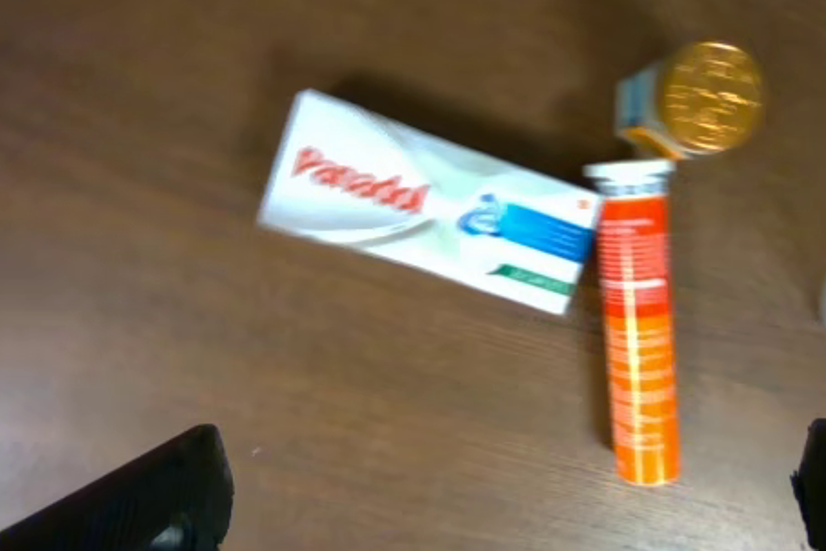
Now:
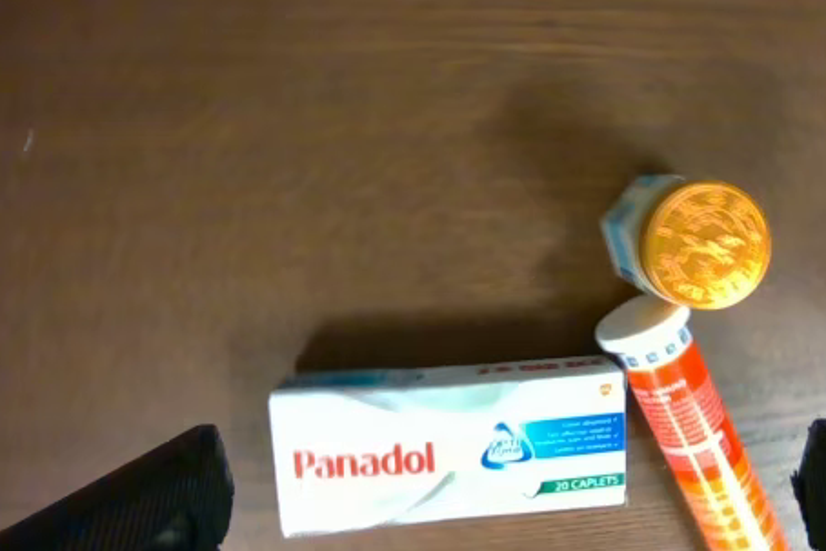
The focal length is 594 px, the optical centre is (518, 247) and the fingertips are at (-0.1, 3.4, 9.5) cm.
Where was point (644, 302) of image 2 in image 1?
[634, 159]
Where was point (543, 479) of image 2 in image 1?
[504, 261]
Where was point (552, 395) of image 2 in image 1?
[539, 190]
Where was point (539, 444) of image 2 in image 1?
[513, 227]
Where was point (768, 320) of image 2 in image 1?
[722, 228]
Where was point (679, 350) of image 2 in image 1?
[655, 193]
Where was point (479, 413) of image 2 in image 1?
[475, 179]
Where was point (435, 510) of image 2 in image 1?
[402, 251]
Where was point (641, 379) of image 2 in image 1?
[612, 208]
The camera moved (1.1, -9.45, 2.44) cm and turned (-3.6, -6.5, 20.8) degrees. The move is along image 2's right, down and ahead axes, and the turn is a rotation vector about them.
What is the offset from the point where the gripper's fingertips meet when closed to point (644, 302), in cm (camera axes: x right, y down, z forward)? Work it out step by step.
Same point in image 1: (634, 159)
Lens distortion: small
With the camera's turn undone = (634, 159) rotated by (3.6, 6.5, -20.8) degrees = (659, 69)
Parallax in y = 69 - 302 = -233 px
Pixels from centre = 69 - 247 = -178 px
Depth = (focal length × move down - pixels from centre × move ahead) / parallax = (594 × (-9.45) - (-178) × 2.44) / (-233) = (-5613.3 - (-434.32)) / (-233) = -5178.98 / (-233) = 22.2 cm
Right of the camera = (x - centre x) × depth / focal length = (644 - 518) × 22.2 / 594 = 4.7 cm
Down from the camera = (y - centre y) × depth / focal length = (302 - 247) × 22.2 / 594 = 2.1 cm
From the fingertips = (right, down, depth) - fingertips = (4.7, 2.1, 22.2) - (-0.1, 3.4, 9.5) = (4.8, -1.3, 12.7) cm
Would the fingertips close on that exact spot? no
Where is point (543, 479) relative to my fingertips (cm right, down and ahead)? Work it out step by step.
Same point in image 1: (504, 261)
Lens distortion: small
With the camera's turn undone = (504, 261) rotated by (3.6, 6.5, -20.8) degrees = (569, 216)
Parallax in y = 216 - 479 = -263 px
Pixels from centre = 216 - 247 = -31 px
Depth = (focal length × move down - pixels from centre × move ahead) / parallax = (594 × (-9.45) - (-31) × 2.44) / (-263) = (-5613.3 - (-75.64)) / (-263) = -5537.66 / (-263) = 21.1 cm
Right of the camera = (x - centre x) × depth / focal length = (543 - 518) × 21.1 / 594 = 0.9 cm
Down from the camera = (y - centre y) × depth / focal length = (479 - 247) × 21.1 / 594 = 8.2 cm
From the fingertips = (right, down, depth) - fingertips = (0.9, 8.2, 21.1) - (-0.1, 3.4, 9.5) = (1.0, 4.8, 11.6) cm
Would the fingertips close on that exact spot? no
